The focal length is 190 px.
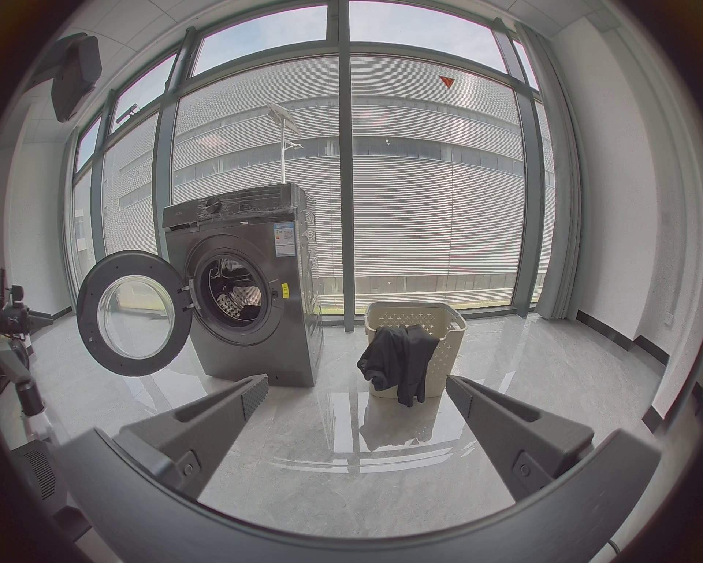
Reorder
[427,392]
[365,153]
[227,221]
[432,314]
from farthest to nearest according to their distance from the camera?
[365,153] → [432,314] → [427,392] → [227,221]

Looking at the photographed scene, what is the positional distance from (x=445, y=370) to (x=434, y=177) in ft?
3.79

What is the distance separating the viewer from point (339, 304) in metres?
1.37

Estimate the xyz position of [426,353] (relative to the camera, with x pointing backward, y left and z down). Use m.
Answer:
(-0.586, -0.249, 0.237)

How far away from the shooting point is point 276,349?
2.360ft

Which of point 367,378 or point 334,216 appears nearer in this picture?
point 367,378

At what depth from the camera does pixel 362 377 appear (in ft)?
2.86

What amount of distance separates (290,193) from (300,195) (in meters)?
0.07

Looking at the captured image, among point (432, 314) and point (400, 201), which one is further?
point (400, 201)

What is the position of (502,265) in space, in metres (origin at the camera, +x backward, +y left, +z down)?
(-1.312, -1.242, -0.134)

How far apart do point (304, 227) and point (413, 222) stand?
802mm

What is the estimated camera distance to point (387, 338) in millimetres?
595

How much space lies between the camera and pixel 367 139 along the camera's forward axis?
3.392 ft

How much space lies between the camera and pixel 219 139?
3.354 feet

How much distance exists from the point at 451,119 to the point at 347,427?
186.1 centimetres

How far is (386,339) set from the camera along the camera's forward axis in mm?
594

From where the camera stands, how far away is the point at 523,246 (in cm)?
124.0

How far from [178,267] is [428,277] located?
146.2cm

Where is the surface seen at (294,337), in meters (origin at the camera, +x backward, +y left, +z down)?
(-0.702, 0.219, 0.212)

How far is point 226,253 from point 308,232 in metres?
0.33

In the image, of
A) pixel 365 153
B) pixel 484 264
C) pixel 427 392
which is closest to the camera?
pixel 427 392

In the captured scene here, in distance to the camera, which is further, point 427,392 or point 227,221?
point 427,392

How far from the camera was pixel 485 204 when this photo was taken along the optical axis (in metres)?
1.17
